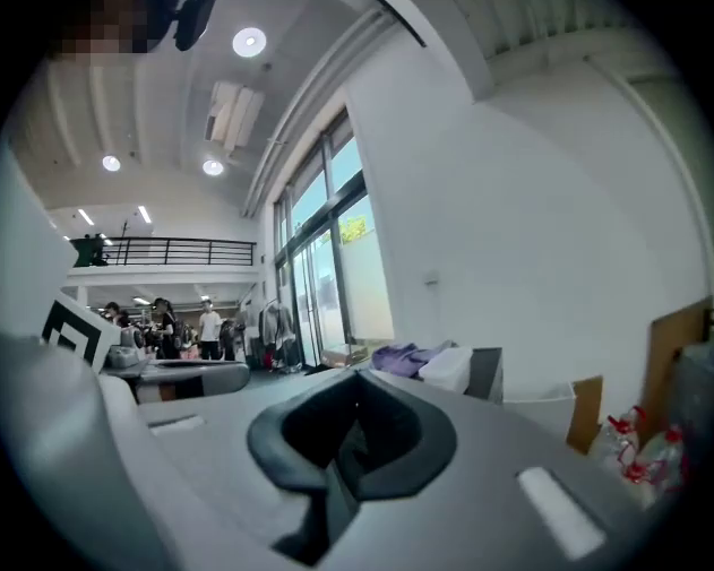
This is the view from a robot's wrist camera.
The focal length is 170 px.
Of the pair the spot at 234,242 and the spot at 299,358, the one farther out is the spot at 234,242.
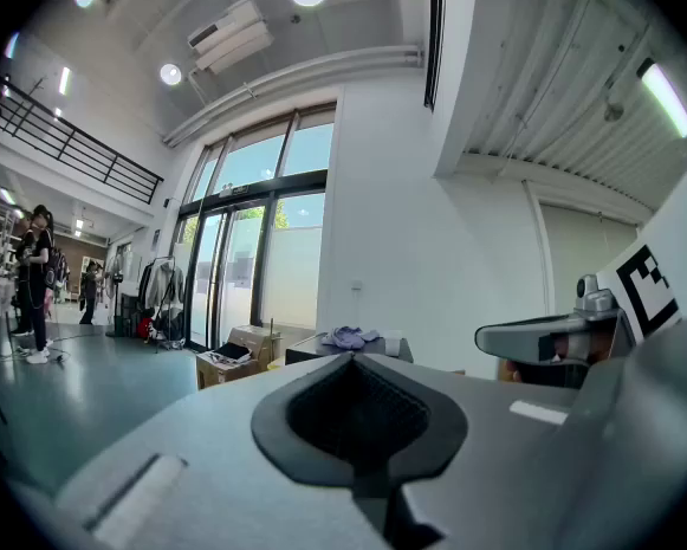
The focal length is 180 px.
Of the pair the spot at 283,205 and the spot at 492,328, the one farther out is the spot at 283,205.
